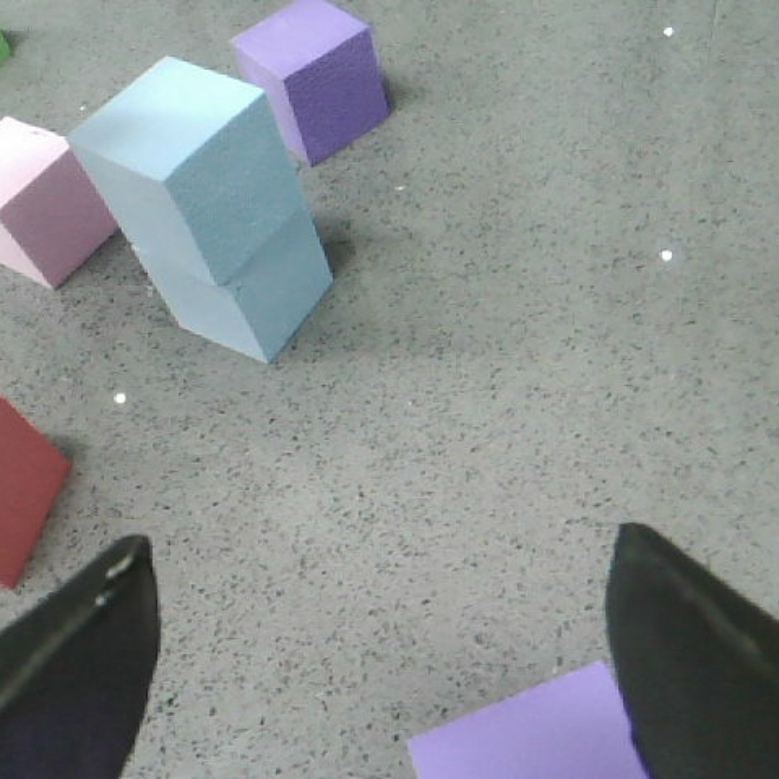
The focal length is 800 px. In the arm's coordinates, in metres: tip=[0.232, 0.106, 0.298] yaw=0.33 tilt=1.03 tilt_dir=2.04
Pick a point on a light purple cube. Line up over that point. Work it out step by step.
Light purple cube: pixel (565, 729)
Where the gripper would land: (513, 774)
Gap right in the image: about 0.015 m
Gap up in the image: about 0.011 m
Image right, in the arm's axes = (cos(yaw), sin(yaw)) = (cos(0.33), sin(0.33)) = (0.946, 0.324)
Image up, in the arm's axes = (-sin(yaw), cos(yaw)) = (-0.324, 0.946)
Move = gap right * image right + gap up * image up = 0.015 * (0.946, 0.324) + 0.011 * (-0.324, 0.946) = (0.011, 0.015) m
Goal = tip + move = (0.232, 0.106) + (0.011, 0.015) = (0.243, 0.121) m
Length of the move = sqrt(0.011^2 + 0.015^2) = 0.019 m
Lined up already (within 0.02 m)? 0.019 < 0.02, so yes
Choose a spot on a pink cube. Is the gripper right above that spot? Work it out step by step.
Pink cube: pixel (17, 187)
Where the gripper would land: (513, 774)
Gap right in the image: about -0.221 m
Gap up in the image: about 0.284 m
Image right, in the arm's axes = (cos(yaw), sin(yaw)) = (cos(0.33), sin(0.33)) = (0.946, 0.324)
Image up, in the arm's axes = (-sin(yaw), cos(yaw)) = (-0.324, 0.946)
Move = gap right * image right + gap up * image up = -0.221 * (0.946, 0.324) + 0.284 * (-0.324, 0.946) = (-0.301, 0.197) m
Goal = tip + move = (0.232, 0.106) + (-0.301, 0.197) = (-0.069, 0.303) m
Length of the move = sqrt((-0.301)^2 + 0.197^2) = 0.360 m
Lined up (within 0.02 m)? 0.360 >= 0.02, so no
